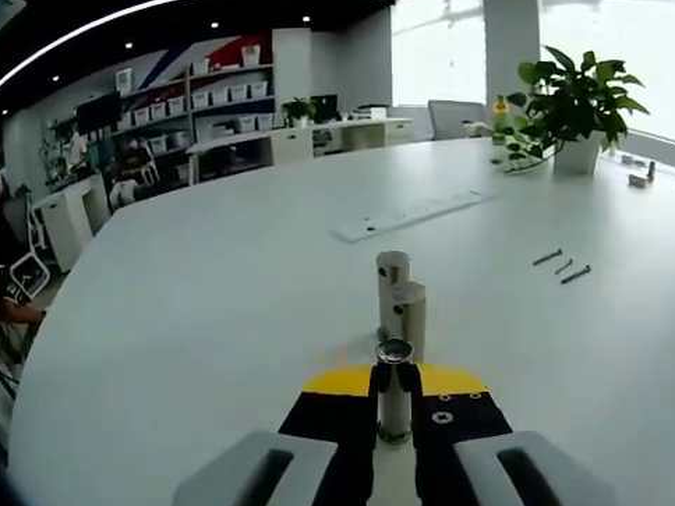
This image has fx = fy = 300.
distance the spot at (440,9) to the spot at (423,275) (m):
3.96
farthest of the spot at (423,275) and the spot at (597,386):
spot at (423,275)
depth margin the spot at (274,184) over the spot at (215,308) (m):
0.39
